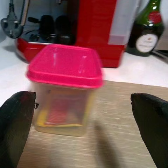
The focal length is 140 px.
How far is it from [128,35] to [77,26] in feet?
0.41

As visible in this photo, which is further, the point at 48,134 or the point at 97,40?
the point at 97,40

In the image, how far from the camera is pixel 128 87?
10.89 inches

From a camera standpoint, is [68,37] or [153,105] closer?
[153,105]

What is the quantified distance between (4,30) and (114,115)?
297mm

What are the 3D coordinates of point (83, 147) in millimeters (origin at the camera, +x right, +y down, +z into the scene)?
(-1, 62, 139)

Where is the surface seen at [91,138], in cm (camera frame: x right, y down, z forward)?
(0.8, 5.7, 15.0)

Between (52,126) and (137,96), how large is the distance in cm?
9.5

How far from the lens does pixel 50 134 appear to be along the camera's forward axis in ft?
0.48

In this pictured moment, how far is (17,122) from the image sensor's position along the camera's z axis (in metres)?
0.07

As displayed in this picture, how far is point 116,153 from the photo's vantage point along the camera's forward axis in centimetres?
14.0

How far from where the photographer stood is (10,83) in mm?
230

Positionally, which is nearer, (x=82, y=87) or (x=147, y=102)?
(x=147, y=102)

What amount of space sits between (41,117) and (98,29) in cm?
22.3

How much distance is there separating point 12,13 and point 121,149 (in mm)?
338

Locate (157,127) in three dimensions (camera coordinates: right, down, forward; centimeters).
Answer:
(3.8, 2.2, 7.6)

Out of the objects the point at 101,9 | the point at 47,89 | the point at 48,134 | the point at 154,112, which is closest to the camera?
the point at 154,112

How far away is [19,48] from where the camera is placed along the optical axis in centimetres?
30.9

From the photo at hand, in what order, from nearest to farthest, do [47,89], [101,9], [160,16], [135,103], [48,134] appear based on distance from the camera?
[135,103] → [47,89] → [48,134] → [101,9] → [160,16]

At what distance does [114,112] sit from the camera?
0.20 m

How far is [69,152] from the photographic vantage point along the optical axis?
133 mm

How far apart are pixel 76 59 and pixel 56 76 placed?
0.06 metres

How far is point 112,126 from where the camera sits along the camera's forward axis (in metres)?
0.17
